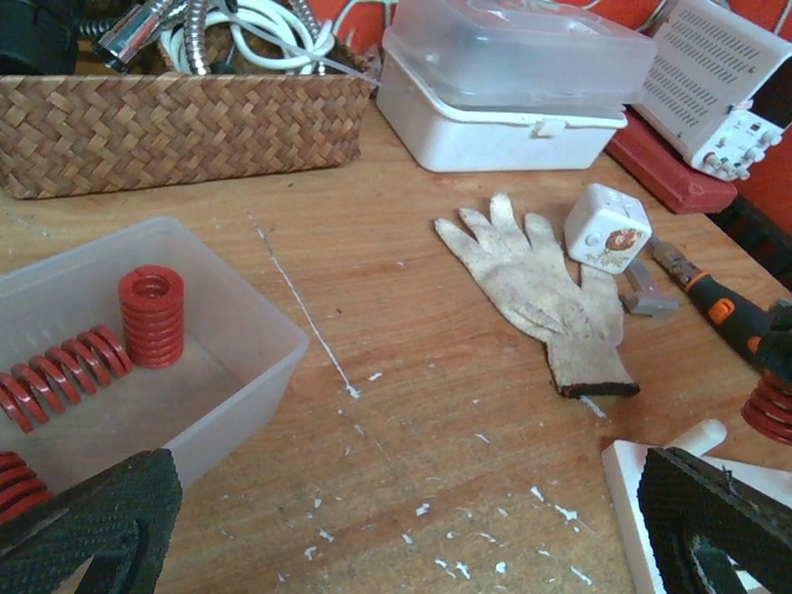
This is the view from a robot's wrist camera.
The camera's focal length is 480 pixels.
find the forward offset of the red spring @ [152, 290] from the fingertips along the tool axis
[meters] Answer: 0.149 m
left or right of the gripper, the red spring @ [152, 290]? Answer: Left
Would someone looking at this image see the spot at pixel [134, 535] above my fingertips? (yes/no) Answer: No
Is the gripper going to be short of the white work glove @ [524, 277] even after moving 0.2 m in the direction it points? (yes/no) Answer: Yes
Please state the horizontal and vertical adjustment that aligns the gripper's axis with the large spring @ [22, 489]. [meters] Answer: 0.150 m left and 0.074 m down
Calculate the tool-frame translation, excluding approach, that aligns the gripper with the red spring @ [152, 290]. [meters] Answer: 0.130 m left and 0.028 m down
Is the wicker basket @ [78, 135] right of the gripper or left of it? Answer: Left
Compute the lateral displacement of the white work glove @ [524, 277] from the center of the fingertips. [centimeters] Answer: 9.7 cm right
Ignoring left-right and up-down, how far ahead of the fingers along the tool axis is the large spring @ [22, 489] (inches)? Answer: 2.5 in
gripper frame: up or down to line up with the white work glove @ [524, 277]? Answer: Down
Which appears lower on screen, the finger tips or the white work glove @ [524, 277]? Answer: The finger tips
